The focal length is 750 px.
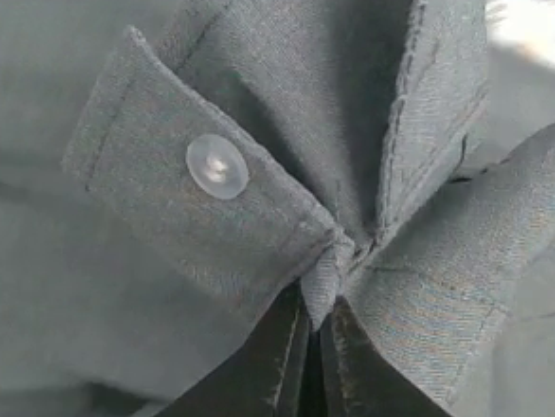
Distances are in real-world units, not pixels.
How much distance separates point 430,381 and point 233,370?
0.195 ft

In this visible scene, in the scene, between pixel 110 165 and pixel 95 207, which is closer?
pixel 110 165

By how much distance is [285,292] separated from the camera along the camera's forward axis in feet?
0.46

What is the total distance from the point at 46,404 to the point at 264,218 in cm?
21.1

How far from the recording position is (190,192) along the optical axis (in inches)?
5.47

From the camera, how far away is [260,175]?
0.13 metres

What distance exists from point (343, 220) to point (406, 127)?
2.0cm

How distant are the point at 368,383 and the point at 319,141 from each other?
53 millimetres

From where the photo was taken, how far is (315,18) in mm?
133

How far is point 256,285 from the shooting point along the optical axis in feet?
0.47

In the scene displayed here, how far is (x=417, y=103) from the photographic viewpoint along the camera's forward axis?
131 millimetres

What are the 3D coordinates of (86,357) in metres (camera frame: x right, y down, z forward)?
(-0.078, 0.061, 0.309)

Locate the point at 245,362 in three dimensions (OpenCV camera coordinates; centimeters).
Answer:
(-0.4, 2.1, 10.3)

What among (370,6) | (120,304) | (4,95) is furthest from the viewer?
(120,304)

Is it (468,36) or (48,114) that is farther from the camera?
(48,114)

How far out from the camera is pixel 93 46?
11.53 inches

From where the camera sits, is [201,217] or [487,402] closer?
[201,217]

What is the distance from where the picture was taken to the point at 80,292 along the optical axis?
0.999 feet

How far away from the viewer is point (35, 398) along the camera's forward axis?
0.30 meters

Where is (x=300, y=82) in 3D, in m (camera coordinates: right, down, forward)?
(0.004, -0.023, 0.135)

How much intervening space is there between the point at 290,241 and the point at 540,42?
0.27 meters

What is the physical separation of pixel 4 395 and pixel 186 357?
74mm

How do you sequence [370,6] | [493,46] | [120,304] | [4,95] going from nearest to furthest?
[370,6] → [4,95] → [120,304] → [493,46]
